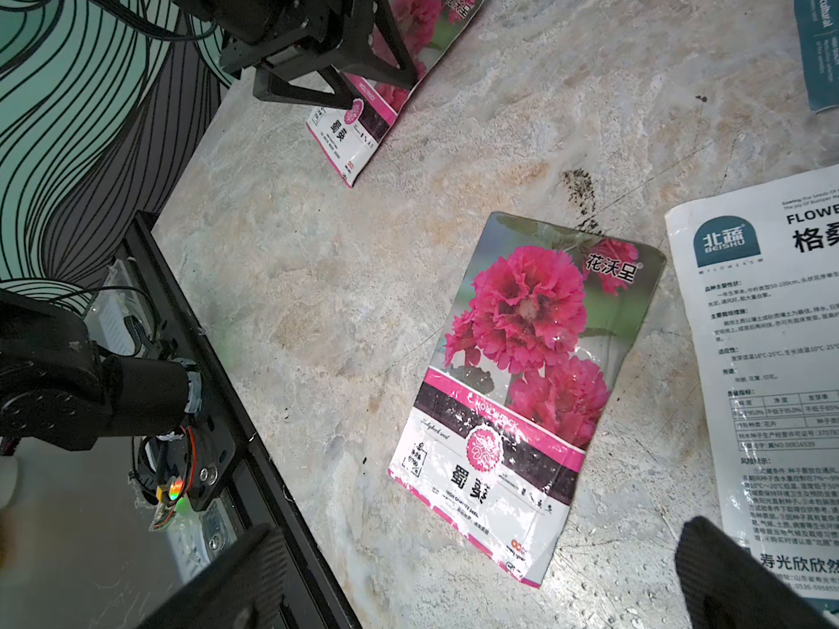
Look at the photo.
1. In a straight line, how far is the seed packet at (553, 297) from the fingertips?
about 6.1 inches
